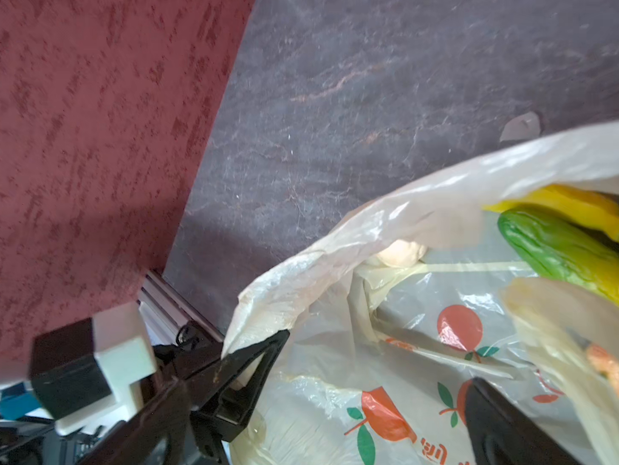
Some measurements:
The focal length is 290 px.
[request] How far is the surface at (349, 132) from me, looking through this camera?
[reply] about 41.9 cm
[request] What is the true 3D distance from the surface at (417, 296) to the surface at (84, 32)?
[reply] about 65.1 cm
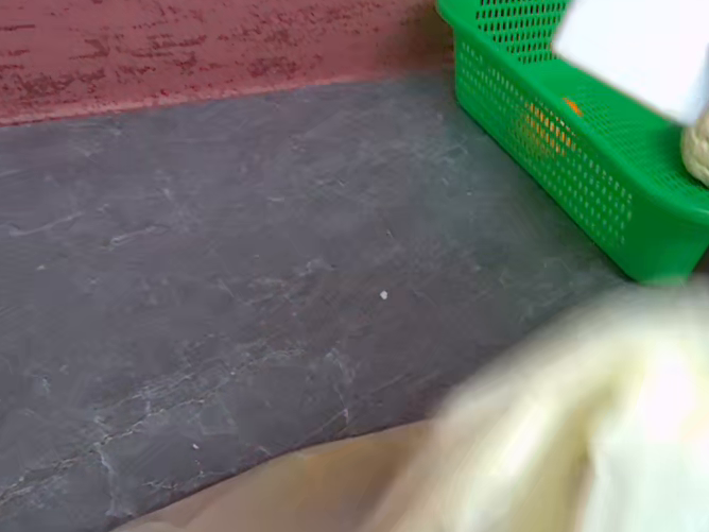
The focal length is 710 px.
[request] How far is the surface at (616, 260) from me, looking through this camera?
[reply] about 55.5 cm
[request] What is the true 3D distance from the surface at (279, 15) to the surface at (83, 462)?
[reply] about 44.6 cm
